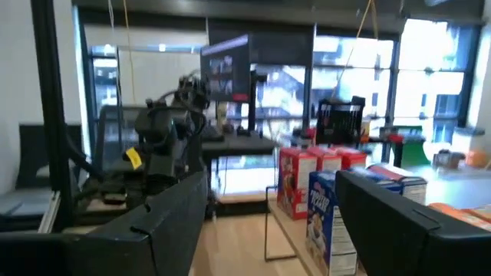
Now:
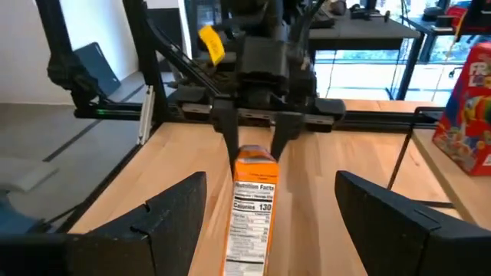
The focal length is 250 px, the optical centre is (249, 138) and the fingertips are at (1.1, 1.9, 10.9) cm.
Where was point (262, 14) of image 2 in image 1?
[164, 141]
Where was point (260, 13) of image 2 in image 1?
[163, 140]
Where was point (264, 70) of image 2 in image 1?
[161, 173]
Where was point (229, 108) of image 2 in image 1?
[139, 195]
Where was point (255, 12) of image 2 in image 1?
[160, 141]
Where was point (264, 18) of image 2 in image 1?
[165, 142]
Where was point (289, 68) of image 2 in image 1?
[176, 172]
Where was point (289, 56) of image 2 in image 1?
[176, 165]
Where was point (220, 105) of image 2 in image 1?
[133, 193]
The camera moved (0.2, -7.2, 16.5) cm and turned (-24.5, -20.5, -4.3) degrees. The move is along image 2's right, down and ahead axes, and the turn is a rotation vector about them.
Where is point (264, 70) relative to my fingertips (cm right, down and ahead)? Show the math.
Match in image 1: (161, 173)
Lens distortion: small
With the camera's turn undone = (161, 173) rotated by (24.5, 20.5, 4.3) degrees = (255, 61)
Shift in x = 255 − 264 = -9 px, too small to triangulate
Depth ≈ 22.2 cm
Right of the camera = (x − centre x) × depth ÷ focal length = (264 − 249) × 22.2 ÷ 250 = 1.3 cm
Down from the camera = (y − centre y) × depth ÷ focal length = (70 − 138) × 22.2 ÷ 250 = -6.0 cm
From the fingertips = (right, down, depth) − fingertips = (1.3, -6.0, 22.2) − (1.1, 1.9, 10.9) = (0.2, -7.9, 11.3) cm
Between the fingers? no
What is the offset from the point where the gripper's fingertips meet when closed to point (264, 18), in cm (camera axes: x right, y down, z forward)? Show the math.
Match in image 1: (165, 142)
Lens distortion: small
With the camera's turn undone = (165, 142) rotated by (24.5, 20.5, 4.3) degrees = (260, 27)
Shift in y = 27 − 18 = 9 px, too small to triangulate
Depth ≈ 25.1 cm
Right of the camera ≈ 1.5 cm
Down from the camera ≈ -12.2 cm
From the fingertips = (right, down, depth) − fingertips = (1.5, -12.2, 25.1) − (1.1, 1.9, 10.9) = (0.4, -14.1, 14.2) cm
Between the fingers? no
